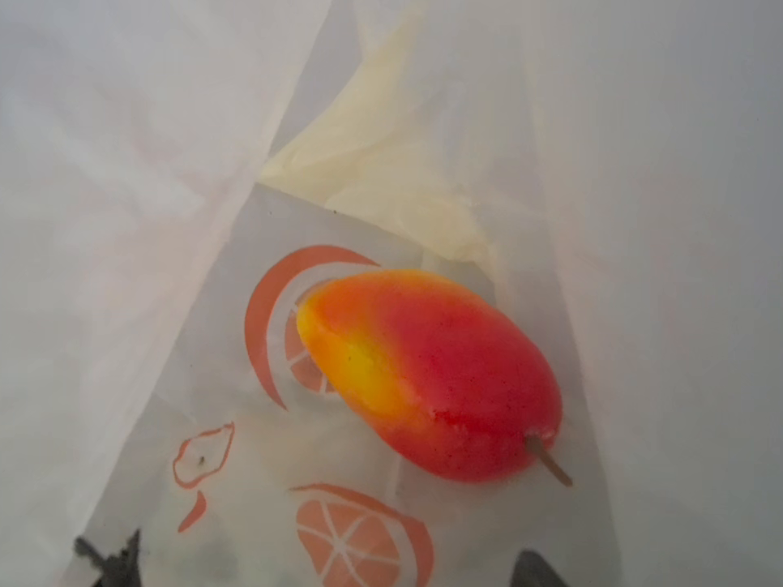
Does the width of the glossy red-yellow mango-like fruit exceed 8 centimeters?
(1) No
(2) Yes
(1)
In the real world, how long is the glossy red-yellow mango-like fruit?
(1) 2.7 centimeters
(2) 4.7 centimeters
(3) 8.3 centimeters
(3)
